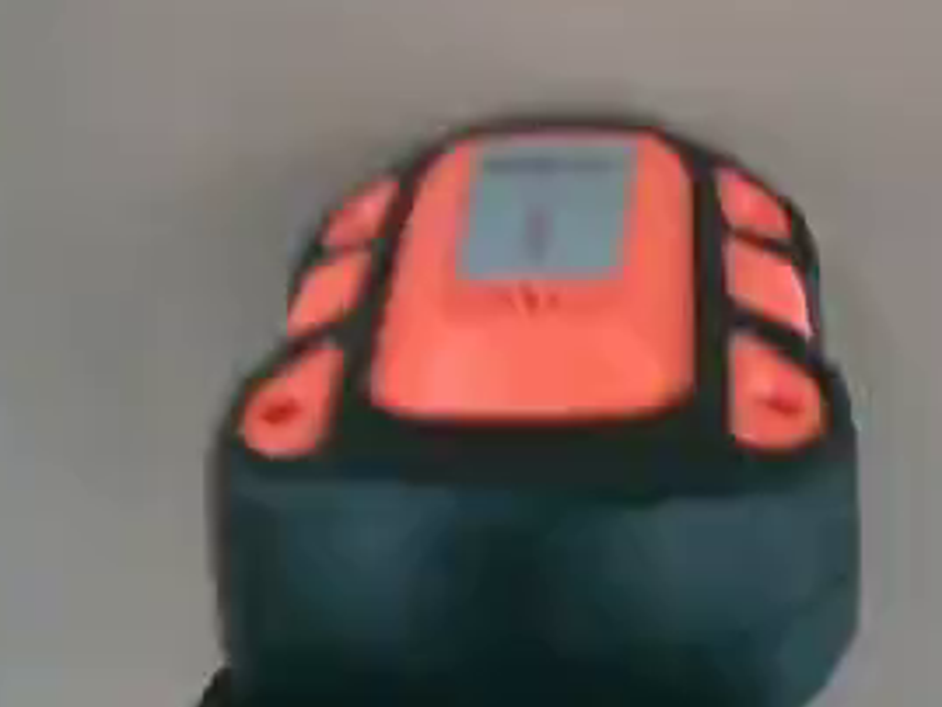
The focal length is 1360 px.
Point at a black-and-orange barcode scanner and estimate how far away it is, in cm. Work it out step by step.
Pixel: (534, 491)
Edge pixels: (222, 598), (856, 598)
Apparent span = 856 - 222 = 634 px
Physical span ≈ 6.1 cm
Distance from the camera = focal length * physical span / apparent span = 1360 * 6.1 / 634 = 13.1 cm
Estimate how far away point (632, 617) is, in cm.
12.2
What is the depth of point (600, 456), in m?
0.129
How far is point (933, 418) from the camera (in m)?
0.208
